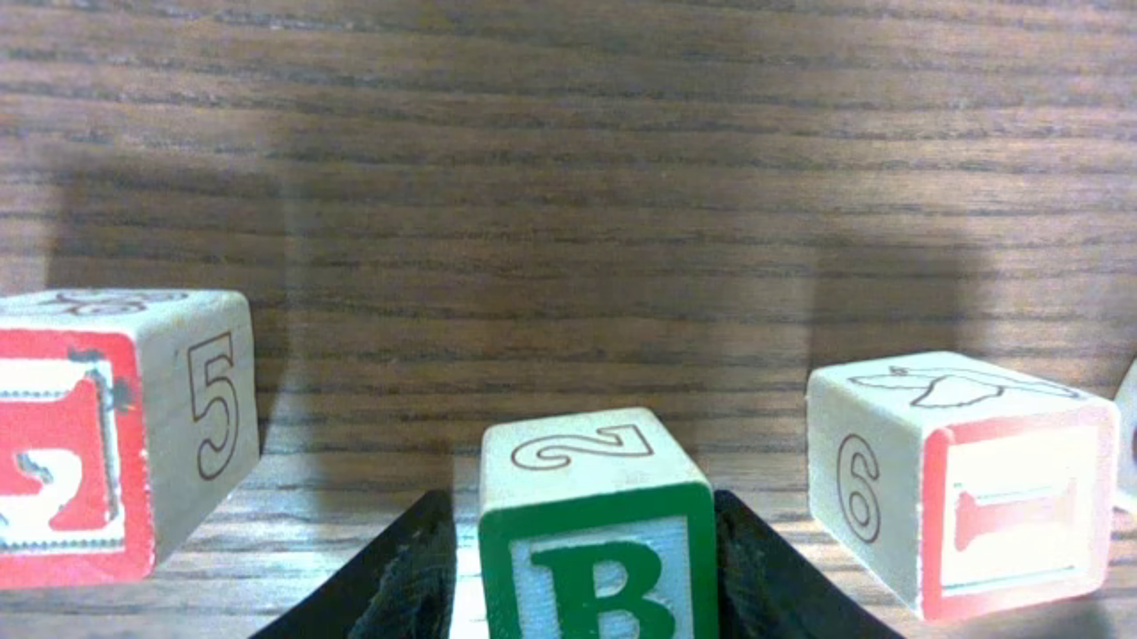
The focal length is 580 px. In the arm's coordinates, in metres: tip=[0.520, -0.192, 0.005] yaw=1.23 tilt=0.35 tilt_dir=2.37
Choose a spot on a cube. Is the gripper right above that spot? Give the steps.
Cube: pixel (597, 499)
Going straight down, the gripper lands at: (566, 524)
Gap right in the picture ≈ 0.001 m
Gap up in the picture ≈ 0.015 m
Picture right, in the arm's axes = (cos(yaw), sin(yaw)) = (cos(1.23), sin(1.23)) = (0.334, 0.942)
Picture up, in the arm's axes = (-sin(yaw), cos(yaw)) = (-0.942, 0.334)
Move = gap right · picture right + gap up · picture up = 0.001 · (0.334, 0.942) + 0.015 · (-0.942, 0.334) = (-0.014, 0.006) m
New position = tip + move = (0.520, -0.192) + (-0.014, 0.006) = (0.506, -0.186) m
Length of the move = √((-0.014)² + 0.006²) = 0.015 m
Lined up (within 0.02 m)? 0.015 < 0.02, so yes
